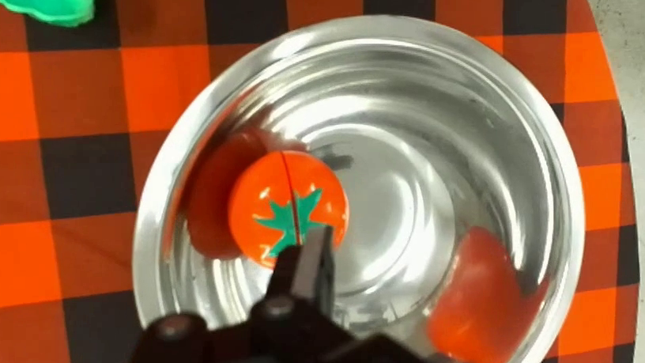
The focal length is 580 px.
Input: What's the camera depth reading for the surface at [390, 244] in centimetres? Round it. Answer in a sentence.
Output: Its depth is about 32 cm.
Input: How far does the camera sit from the surface at [616, 184] in centimetres? Round it. Tell me briefly.
Output: Close to 35 cm.
Input: Compute the depth of the surface at [198, 156] in camera coordinates. (Unit: centimetres) Round it. Answer in a sentence.
Output: Its depth is about 24 cm.
